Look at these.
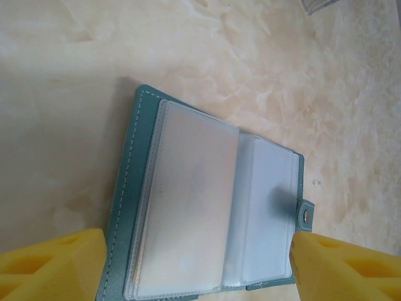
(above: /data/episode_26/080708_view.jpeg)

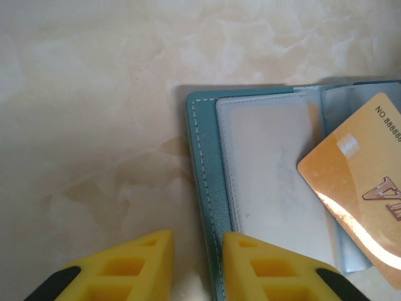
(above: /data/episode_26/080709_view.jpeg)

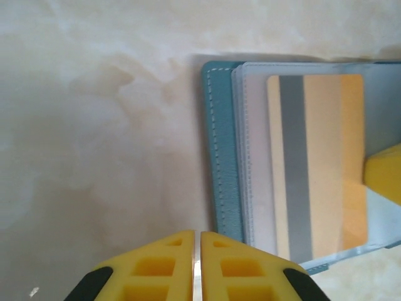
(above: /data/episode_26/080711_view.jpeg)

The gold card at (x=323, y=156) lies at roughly 4.6 inches from the camera.
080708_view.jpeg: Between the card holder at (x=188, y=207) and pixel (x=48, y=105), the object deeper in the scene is the card holder at (x=188, y=207).
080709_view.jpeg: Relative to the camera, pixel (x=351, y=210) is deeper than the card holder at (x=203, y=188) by 0.9 inches.
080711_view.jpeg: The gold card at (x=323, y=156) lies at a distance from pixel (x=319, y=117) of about 0.7 inches.
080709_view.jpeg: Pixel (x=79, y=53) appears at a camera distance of 3.2 inches.
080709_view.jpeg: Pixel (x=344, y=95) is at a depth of 4.9 inches.
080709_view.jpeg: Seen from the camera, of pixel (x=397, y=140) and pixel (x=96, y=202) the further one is pixel (x=397, y=140).
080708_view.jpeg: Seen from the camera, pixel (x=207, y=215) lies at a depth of 5.4 inches.
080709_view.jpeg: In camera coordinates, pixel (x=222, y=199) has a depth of 3.9 inches.
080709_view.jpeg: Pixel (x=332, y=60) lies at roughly 5.3 inches from the camera.
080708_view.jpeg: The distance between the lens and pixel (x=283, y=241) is 7.1 inches.
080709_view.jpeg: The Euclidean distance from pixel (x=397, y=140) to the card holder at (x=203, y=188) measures 3.8 inches.
